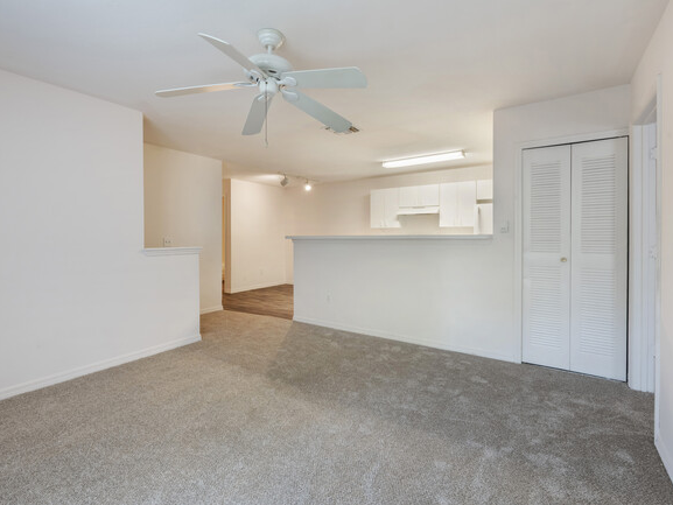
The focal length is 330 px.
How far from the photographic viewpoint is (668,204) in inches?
66.8

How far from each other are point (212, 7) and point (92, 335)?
274cm

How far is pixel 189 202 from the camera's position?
191 inches

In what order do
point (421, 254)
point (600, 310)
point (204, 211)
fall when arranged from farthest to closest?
point (204, 211)
point (421, 254)
point (600, 310)

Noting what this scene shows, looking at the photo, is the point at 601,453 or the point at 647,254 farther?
the point at 647,254

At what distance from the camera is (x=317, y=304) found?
445 cm

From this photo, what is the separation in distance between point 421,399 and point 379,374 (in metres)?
0.49

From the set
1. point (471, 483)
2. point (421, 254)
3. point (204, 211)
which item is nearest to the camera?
point (471, 483)

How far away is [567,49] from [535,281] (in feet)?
6.01

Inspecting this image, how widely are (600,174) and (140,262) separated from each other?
13.7ft

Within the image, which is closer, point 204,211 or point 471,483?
point 471,483

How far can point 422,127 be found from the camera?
12.1 ft

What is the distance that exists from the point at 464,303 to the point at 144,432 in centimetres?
289

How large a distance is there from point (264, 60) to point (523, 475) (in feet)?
8.18

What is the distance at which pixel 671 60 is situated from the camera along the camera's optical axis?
170 cm

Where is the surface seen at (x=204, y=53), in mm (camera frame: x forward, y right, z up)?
(2164, -868, 1312)

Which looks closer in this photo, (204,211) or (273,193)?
(204,211)

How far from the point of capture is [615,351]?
2.75 metres

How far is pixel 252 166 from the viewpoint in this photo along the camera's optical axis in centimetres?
556

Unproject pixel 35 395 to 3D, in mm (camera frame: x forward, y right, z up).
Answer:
(2423, -2238, -1065)

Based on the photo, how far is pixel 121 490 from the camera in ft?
4.96

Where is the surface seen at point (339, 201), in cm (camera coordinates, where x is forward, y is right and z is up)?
(721, 7, 112)

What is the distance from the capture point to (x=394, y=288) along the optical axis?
3.83 m
